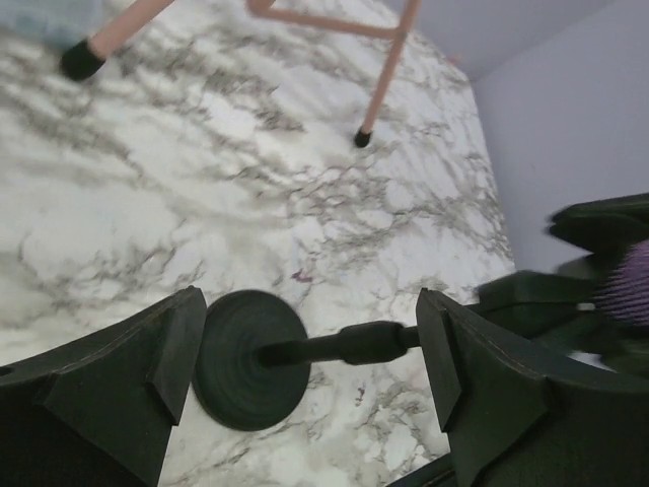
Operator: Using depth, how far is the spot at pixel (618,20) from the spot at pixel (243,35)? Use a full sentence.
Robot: Taking depth into account, the spot at pixel (618,20) and the spot at pixel (243,35) are 0.755 m apart.
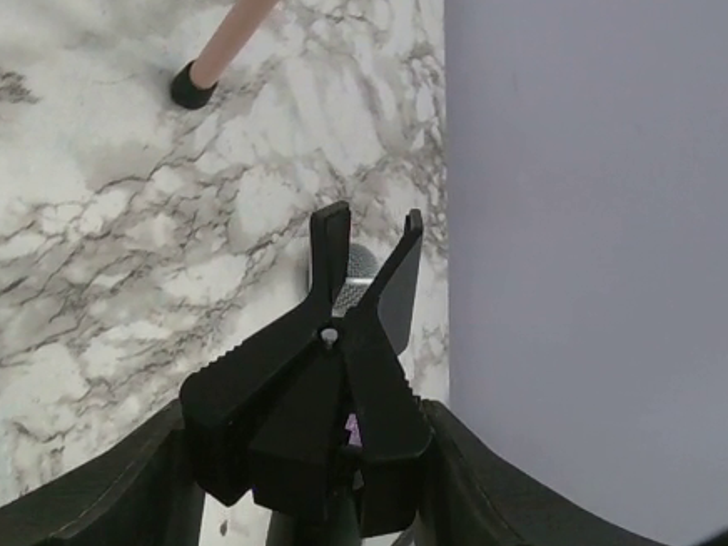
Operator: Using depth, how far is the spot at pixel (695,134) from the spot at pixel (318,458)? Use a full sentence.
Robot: Taking depth into account, the spot at pixel (695,134) and the spot at pixel (318,458) are 0.700 m apart.
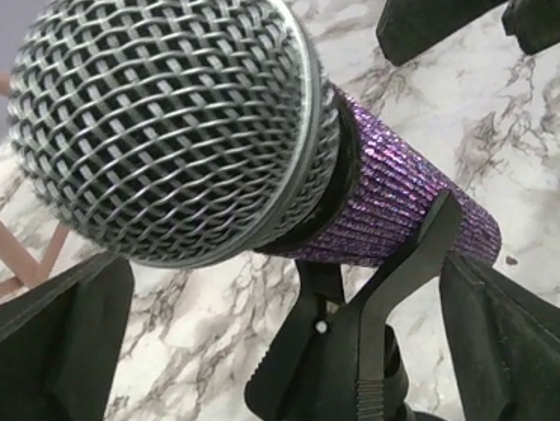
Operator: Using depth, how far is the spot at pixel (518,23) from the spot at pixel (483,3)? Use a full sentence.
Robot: Taking depth into account, the spot at pixel (518,23) and the spot at pixel (483,3) are 0.096 m apart.
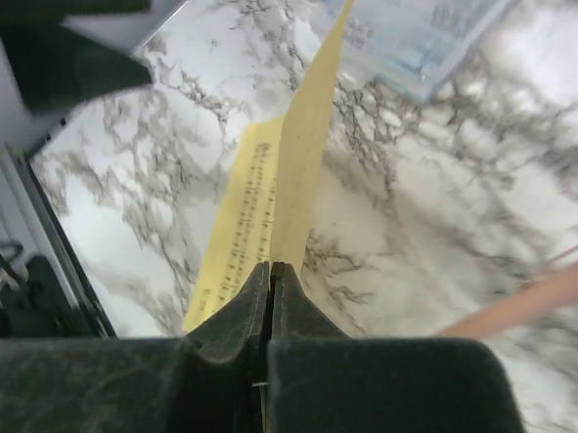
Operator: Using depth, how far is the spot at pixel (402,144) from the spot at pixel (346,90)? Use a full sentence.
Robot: Taking depth into account, the spot at pixel (402,144) and the spot at pixel (346,90) are 0.080 m apart.
